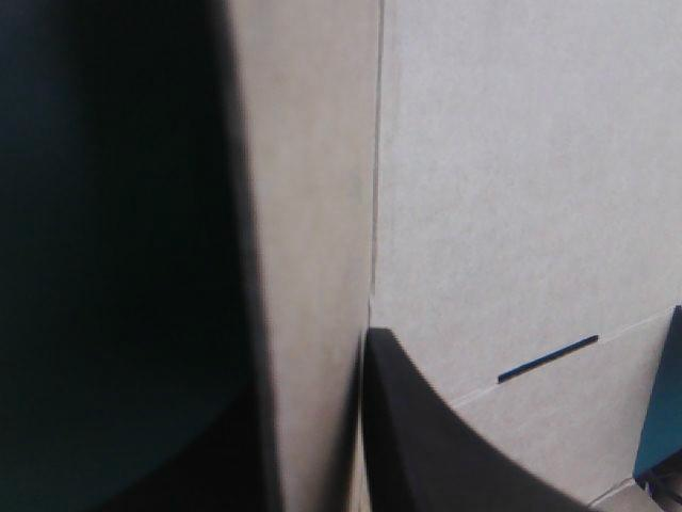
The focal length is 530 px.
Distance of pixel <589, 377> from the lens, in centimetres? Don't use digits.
twenty-seven centimetres
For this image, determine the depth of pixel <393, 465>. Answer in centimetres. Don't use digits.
seven centimetres
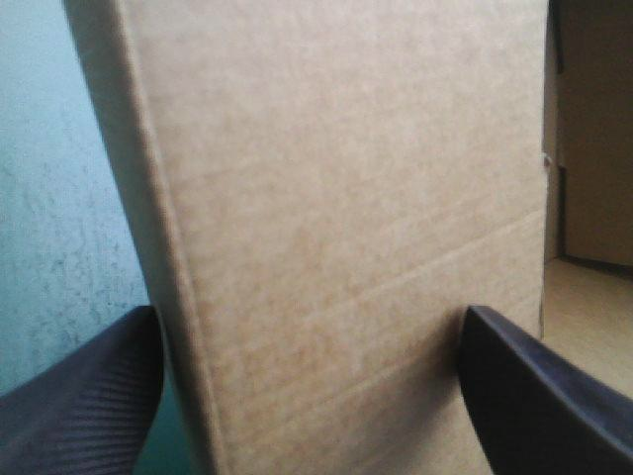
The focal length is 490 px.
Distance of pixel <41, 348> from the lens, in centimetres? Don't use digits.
thirty-three centimetres
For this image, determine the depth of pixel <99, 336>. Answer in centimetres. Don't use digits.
ten centimetres
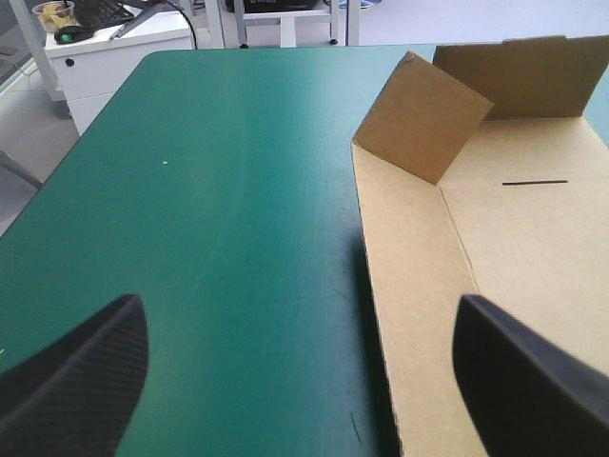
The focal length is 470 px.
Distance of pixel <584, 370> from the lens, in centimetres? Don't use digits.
eight centimetres
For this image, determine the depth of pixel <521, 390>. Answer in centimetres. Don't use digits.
nine centimetres
